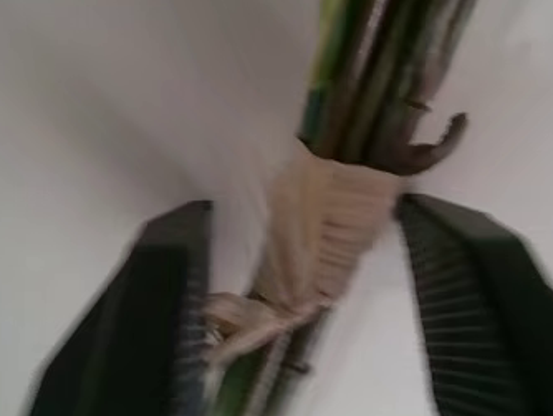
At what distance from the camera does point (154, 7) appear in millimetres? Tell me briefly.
99mm from the camera.
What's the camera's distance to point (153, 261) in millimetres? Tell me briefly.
Roughly 77mm.
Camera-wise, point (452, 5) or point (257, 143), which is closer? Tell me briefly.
Point (452, 5) is closer.
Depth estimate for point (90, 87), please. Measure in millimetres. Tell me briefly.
About 104mm.
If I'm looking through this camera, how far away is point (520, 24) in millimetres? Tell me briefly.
Approximately 95mm.
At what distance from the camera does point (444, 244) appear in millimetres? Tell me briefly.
I'd say 83mm.
